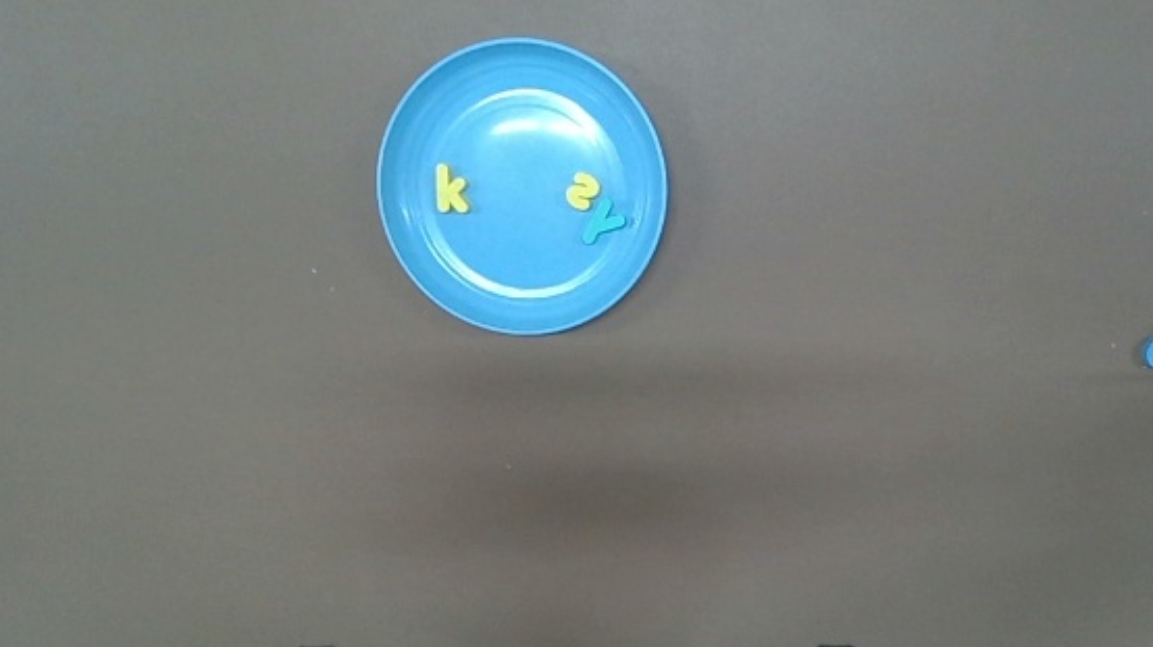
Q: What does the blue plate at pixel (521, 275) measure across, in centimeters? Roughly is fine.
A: about 20 centimeters
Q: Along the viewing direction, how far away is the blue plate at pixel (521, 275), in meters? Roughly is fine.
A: about 0.58 meters
